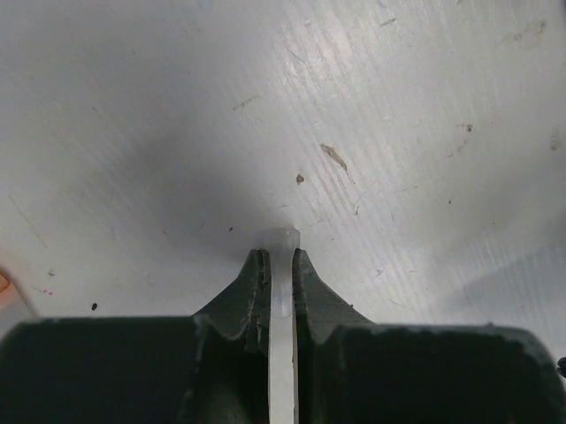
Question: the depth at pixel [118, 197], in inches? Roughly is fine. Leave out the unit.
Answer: 5

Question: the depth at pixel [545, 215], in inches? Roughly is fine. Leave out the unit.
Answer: 6

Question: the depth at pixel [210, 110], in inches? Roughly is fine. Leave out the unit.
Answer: 5

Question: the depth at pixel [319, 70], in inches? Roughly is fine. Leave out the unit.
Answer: 5

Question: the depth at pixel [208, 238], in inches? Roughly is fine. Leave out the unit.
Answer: 6

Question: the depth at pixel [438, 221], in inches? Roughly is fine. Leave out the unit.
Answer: 6

